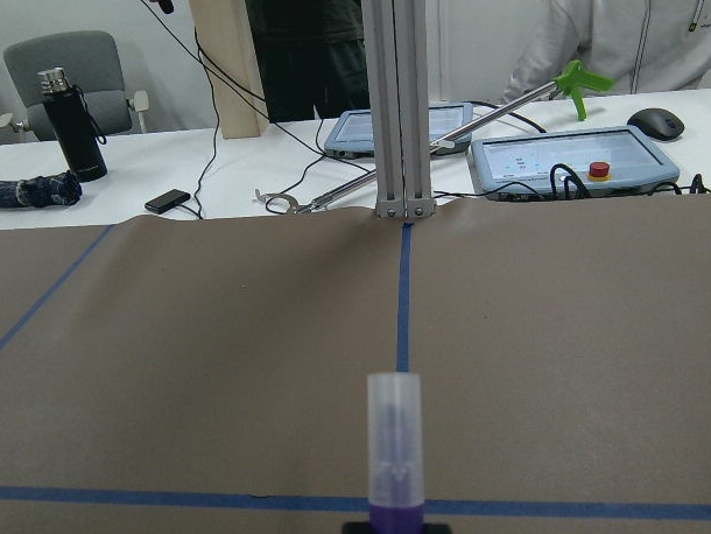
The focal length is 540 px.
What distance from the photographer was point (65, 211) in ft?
3.392

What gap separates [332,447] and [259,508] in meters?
0.065

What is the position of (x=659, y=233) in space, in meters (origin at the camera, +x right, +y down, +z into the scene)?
(0.319, -0.035, 0.567)

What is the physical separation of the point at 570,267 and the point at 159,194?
2.645 feet

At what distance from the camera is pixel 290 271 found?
58.4 centimetres

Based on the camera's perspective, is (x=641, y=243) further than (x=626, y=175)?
No

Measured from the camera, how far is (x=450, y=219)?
63.8 cm

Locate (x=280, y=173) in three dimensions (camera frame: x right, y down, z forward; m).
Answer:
(-0.150, -0.187, 1.071)

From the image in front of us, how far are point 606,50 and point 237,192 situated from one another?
3.461ft

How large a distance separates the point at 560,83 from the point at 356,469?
976 millimetres

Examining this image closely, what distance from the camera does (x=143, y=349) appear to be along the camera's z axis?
0.503 metres

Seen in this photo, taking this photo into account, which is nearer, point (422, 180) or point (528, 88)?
point (422, 180)

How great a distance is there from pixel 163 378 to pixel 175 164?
81.2 centimetres

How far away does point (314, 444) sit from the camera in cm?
39.1

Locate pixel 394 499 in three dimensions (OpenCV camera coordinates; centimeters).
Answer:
(1.0, 6.0, 13.9)

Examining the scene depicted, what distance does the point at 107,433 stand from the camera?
0.422 metres

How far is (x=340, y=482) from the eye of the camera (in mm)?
363

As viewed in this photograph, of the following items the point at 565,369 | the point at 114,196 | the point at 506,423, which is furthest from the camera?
the point at 114,196

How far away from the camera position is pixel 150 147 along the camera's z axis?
1.289 meters

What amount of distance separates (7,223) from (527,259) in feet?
3.159

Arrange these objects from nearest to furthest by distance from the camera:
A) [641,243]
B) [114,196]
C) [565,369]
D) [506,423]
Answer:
1. [506,423]
2. [565,369]
3. [641,243]
4. [114,196]

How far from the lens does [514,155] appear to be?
0.953 m

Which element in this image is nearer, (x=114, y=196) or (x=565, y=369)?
(x=565, y=369)
